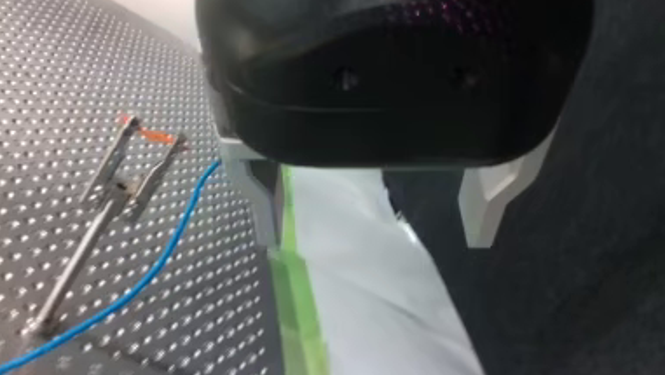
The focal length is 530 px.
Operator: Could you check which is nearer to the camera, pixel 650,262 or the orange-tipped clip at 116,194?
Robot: The orange-tipped clip at 116,194
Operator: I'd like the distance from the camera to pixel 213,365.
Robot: 40.5 centimetres
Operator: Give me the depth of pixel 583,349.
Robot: 62.2 centimetres
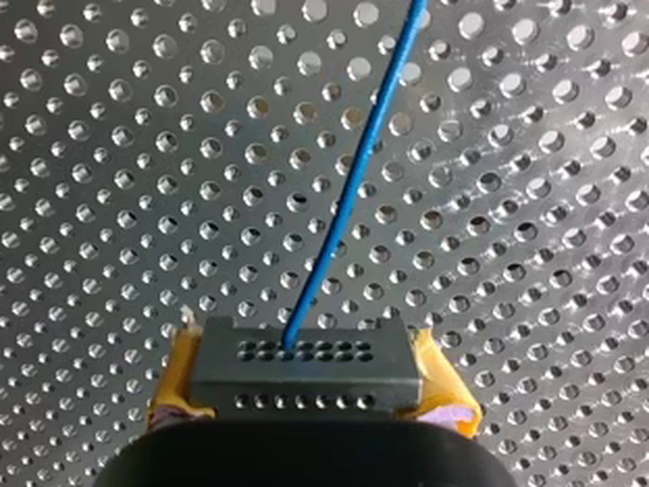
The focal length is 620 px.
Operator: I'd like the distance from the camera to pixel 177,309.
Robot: 31.4 centimetres
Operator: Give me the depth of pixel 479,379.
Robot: 31.6 centimetres
